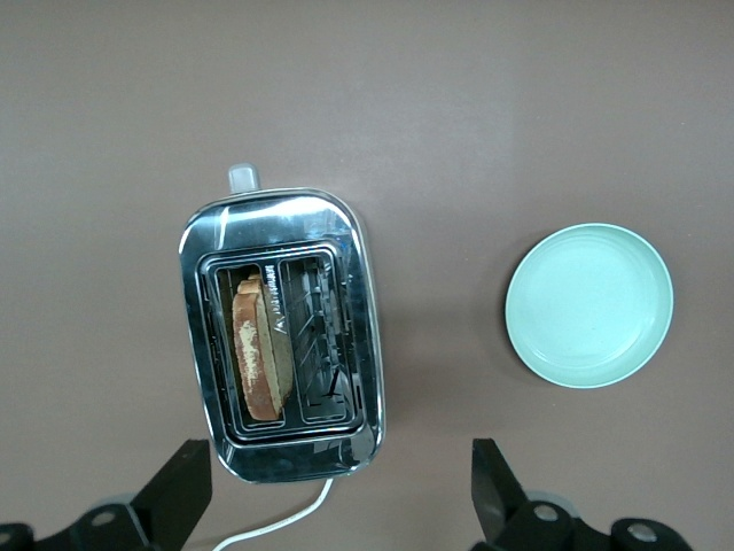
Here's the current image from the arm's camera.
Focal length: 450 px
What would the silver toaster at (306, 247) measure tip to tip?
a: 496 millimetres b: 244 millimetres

b: 244 millimetres

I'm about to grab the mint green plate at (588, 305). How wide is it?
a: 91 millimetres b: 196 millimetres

b: 196 millimetres

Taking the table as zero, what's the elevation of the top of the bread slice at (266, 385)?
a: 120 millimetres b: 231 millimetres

b: 231 millimetres

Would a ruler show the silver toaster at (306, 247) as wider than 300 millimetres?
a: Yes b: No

b: No

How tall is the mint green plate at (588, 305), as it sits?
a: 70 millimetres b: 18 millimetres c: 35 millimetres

b: 18 millimetres

